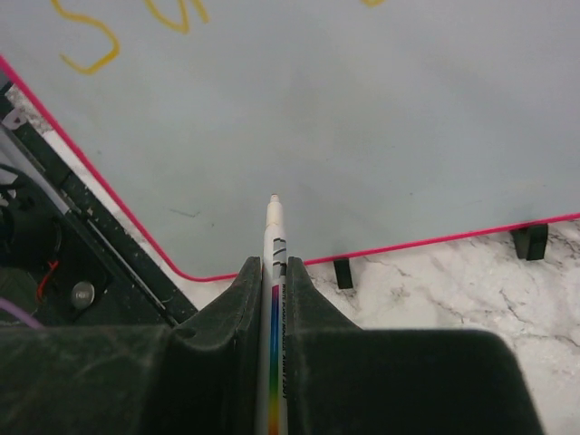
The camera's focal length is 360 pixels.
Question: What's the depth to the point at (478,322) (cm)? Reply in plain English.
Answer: From the viewpoint of this photo, the point at (478,322) is 29.0 cm away.

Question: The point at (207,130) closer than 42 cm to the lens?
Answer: yep

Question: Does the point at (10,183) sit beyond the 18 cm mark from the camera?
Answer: yep

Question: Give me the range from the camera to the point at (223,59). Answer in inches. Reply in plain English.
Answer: The estimated depth of the point at (223,59) from the camera is 7.8 in.

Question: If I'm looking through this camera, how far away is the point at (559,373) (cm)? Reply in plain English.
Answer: The point at (559,373) sits 26.9 cm from the camera.

